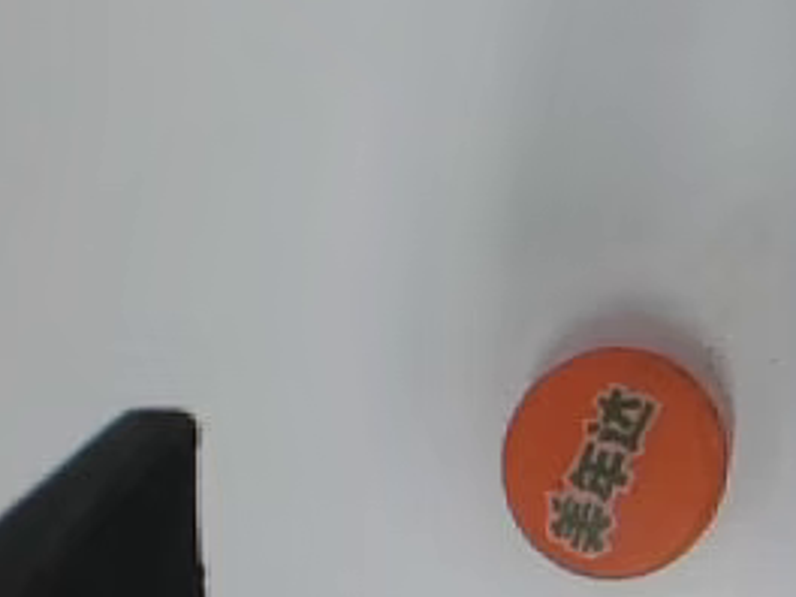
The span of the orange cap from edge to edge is 3 centimeters.
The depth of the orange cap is 19 centimeters.
